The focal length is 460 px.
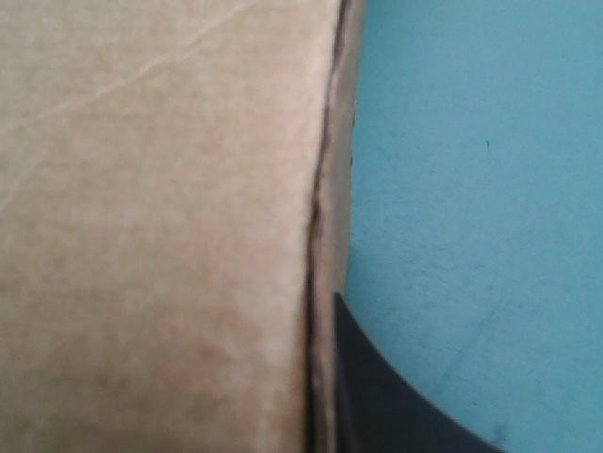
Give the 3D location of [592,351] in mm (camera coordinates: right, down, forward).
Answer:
(133, 67, 215)

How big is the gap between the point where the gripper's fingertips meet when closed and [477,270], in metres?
0.141

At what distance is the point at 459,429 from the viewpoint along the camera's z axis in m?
0.066

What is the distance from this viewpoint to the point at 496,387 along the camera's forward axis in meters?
0.215

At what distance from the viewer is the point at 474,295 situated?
0.230 meters

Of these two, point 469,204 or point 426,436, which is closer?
point 426,436

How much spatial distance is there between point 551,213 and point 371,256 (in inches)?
3.67

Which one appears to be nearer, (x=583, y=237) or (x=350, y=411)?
(x=350, y=411)

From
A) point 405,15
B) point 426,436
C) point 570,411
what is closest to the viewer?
point 426,436

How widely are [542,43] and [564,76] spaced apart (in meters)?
0.025

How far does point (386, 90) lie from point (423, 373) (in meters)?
0.157

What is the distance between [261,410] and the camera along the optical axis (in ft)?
0.228

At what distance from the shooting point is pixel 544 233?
23.6cm

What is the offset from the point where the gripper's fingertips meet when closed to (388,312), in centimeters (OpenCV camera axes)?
(4.2, 2.2, 11.0)

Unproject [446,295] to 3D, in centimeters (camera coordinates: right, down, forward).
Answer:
(7.2, 4.5, 23.2)

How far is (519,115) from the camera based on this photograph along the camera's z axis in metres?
0.260

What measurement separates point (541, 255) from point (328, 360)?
18.4 cm

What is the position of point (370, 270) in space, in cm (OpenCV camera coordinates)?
(3.6, 3.4, 24.1)

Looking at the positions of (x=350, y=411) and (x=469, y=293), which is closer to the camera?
(x=350, y=411)

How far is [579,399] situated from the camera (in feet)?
0.684

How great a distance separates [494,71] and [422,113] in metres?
0.049

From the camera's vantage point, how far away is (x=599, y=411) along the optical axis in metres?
0.206

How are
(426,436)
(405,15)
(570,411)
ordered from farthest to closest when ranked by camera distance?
(405,15) > (570,411) > (426,436)

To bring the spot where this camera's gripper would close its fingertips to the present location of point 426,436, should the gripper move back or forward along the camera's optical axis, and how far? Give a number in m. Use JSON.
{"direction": "back", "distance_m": 0.059}

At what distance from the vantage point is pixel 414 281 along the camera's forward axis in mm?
236

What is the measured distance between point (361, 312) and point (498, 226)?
0.084 metres

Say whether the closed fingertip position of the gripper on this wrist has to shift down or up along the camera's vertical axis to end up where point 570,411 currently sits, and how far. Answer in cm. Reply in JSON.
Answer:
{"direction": "down", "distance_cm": 6.0}
